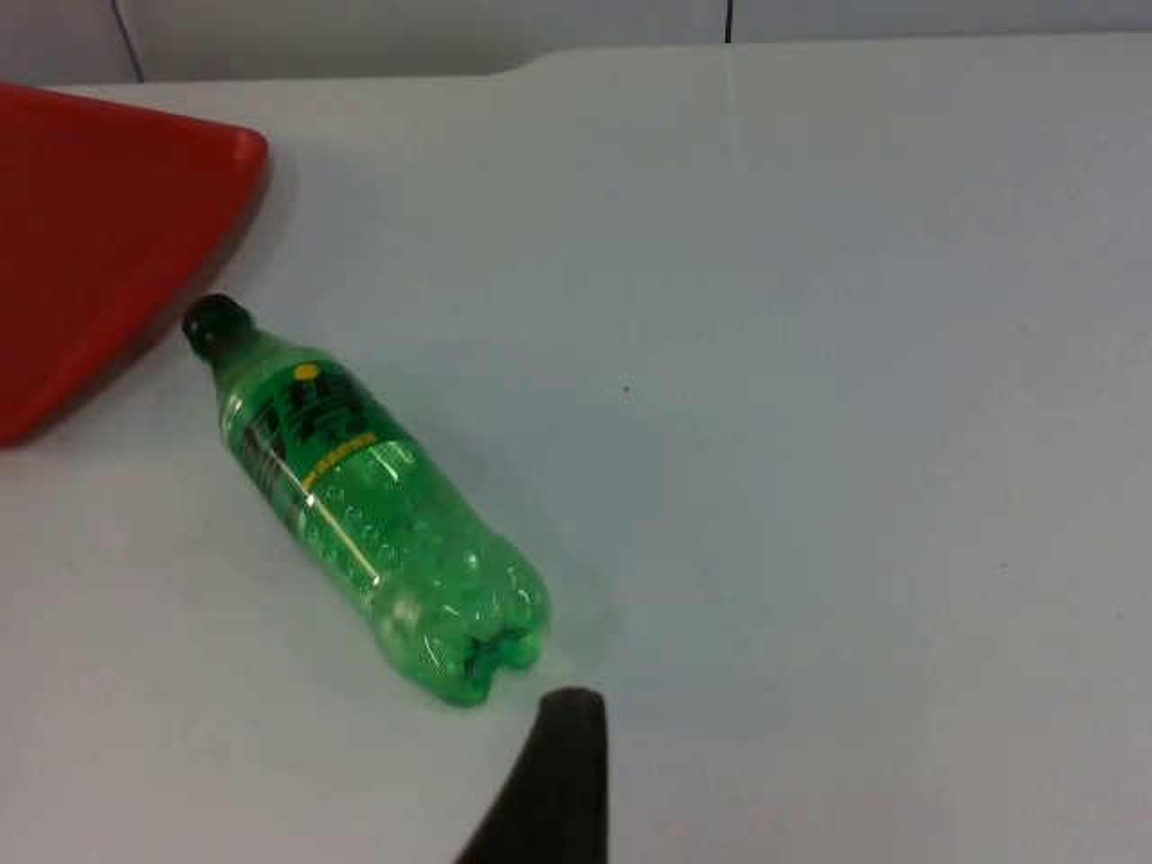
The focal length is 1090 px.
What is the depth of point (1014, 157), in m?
0.63
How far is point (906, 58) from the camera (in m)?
0.70
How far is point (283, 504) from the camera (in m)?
0.45
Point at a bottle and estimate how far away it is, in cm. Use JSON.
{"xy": [369, 522], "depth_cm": 42.7}
